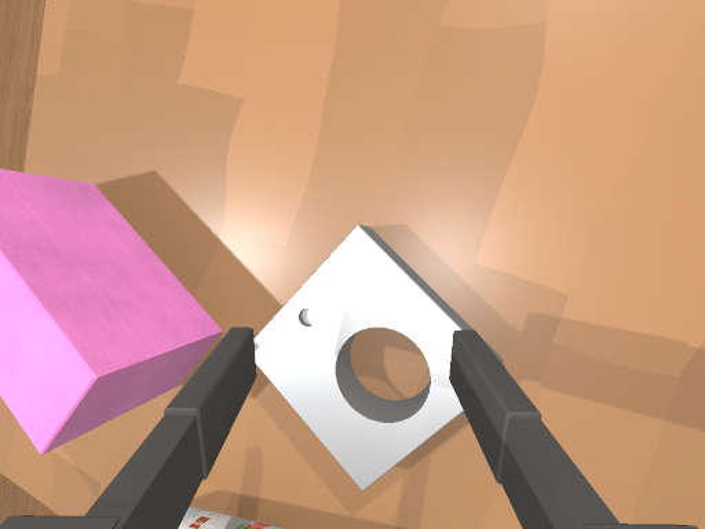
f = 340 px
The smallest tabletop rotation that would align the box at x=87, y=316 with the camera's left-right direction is 42°.
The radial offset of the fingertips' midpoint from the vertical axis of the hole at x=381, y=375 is 1.6 cm.
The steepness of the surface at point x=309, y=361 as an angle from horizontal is 0°.
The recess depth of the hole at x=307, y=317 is 0.3 cm.
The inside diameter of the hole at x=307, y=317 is 0.8 cm.
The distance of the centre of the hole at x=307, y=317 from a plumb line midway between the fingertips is 2.8 cm.
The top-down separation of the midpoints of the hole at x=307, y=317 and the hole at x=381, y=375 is 3.9 cm.
